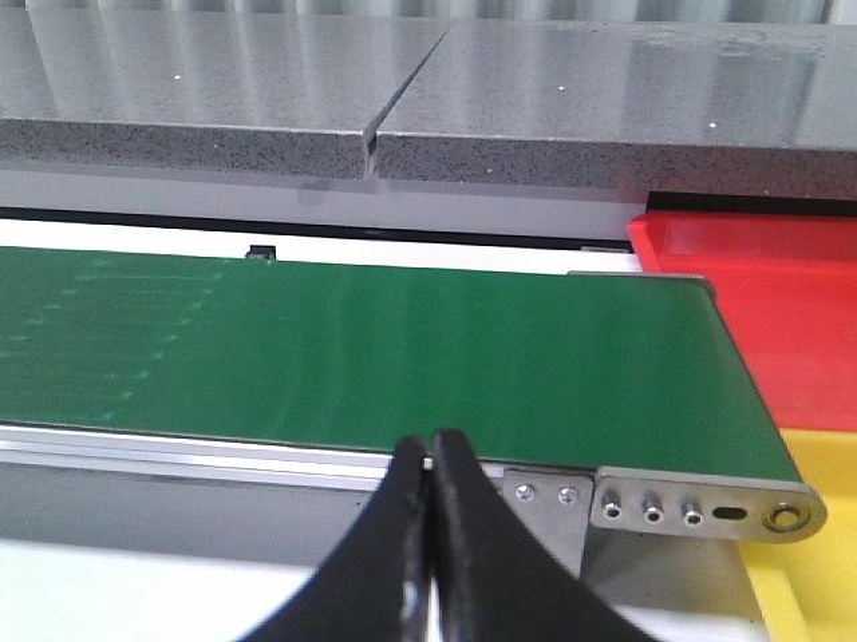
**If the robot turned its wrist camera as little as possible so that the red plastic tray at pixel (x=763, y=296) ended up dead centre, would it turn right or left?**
Right

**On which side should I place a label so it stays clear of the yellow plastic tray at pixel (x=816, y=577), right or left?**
Left

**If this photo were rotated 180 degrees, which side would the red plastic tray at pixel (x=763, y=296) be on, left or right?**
Left

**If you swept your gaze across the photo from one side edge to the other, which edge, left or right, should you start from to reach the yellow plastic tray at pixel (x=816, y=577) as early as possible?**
Right

